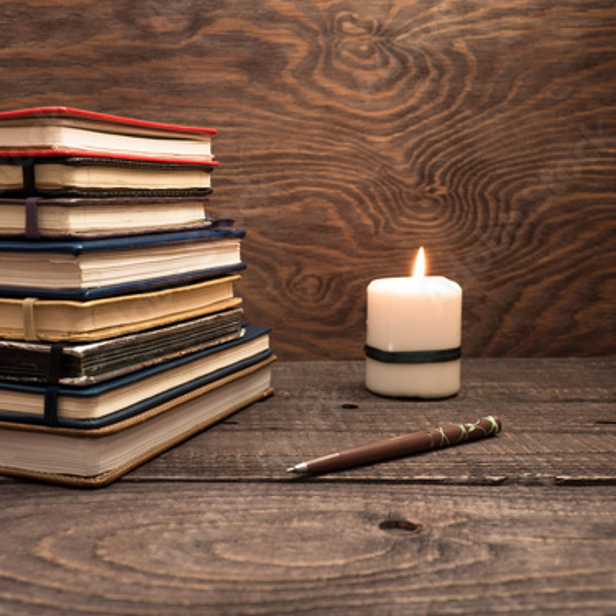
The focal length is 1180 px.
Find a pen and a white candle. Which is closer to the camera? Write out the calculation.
Pen: at (399, 445), depth ≈ 68.7 cm
White candle: at (414, 335), depth ≈ 82.0 cm
Comparison: 68.7 < 82.0
Closer to the camera: pen
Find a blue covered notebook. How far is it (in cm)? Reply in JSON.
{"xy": [58, 398], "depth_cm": 64.5}
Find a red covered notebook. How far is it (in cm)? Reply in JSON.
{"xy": [61, 137], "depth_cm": 65.1}
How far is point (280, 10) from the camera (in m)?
0.944
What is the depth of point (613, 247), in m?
0.970
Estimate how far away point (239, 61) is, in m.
0.949
